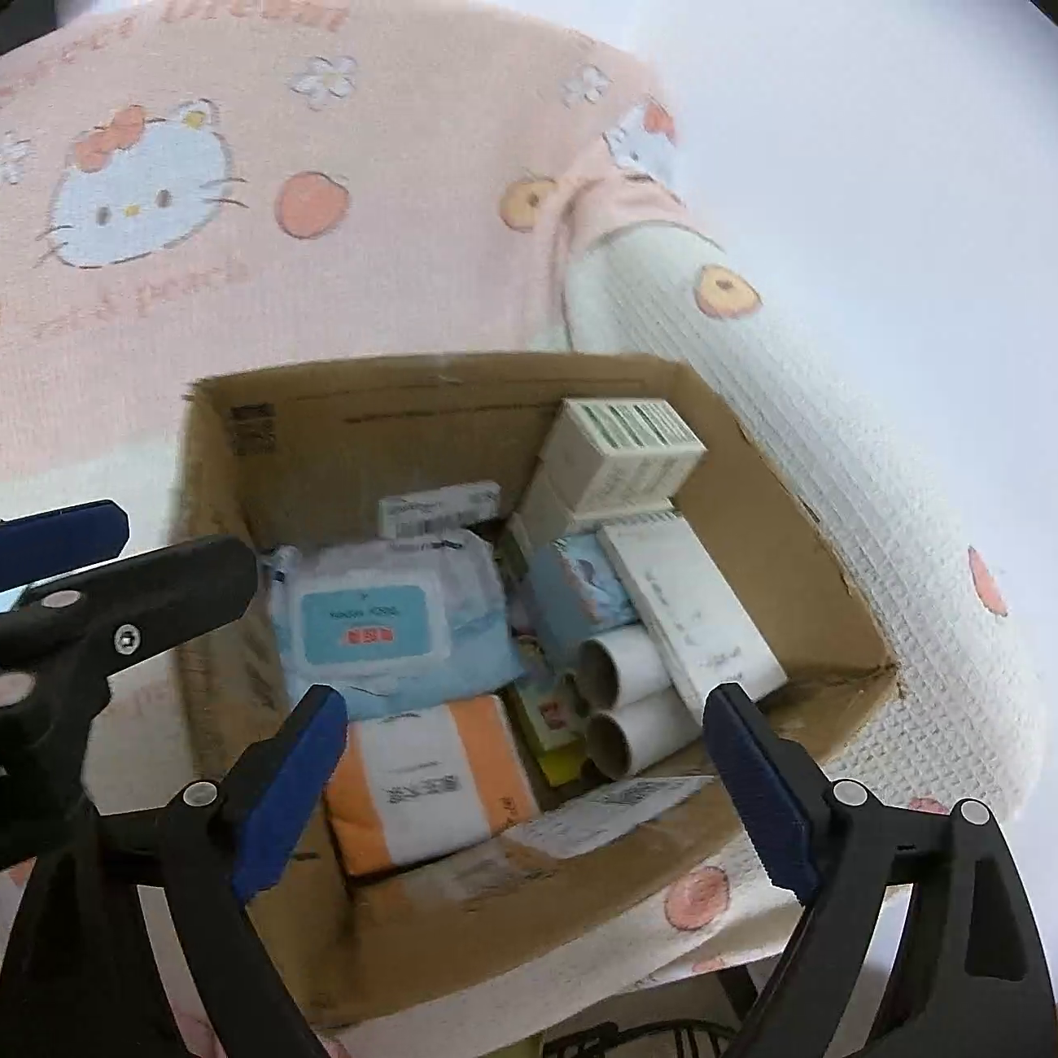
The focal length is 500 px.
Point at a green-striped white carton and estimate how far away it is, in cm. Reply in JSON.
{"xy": [622, 448], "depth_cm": 27.1}
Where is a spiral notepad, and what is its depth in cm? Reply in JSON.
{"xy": [697, 609], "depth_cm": 29.1}
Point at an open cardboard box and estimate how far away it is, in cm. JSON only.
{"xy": [389, 406], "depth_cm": 24.6}
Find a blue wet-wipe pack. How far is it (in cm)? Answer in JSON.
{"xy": [371, 618], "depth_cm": 29.3}
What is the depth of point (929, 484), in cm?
25.2
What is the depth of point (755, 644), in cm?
28.3
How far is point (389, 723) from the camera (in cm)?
26.5
